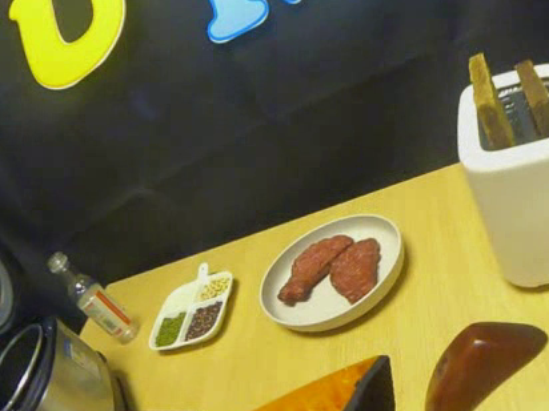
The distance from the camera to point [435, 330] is 371 millimetres.
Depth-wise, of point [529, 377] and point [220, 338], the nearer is point [529, 377].
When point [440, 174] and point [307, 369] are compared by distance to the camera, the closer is point [307, 369].
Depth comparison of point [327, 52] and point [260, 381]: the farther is point [327, 52].
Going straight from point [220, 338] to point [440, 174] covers 430 millimetres.
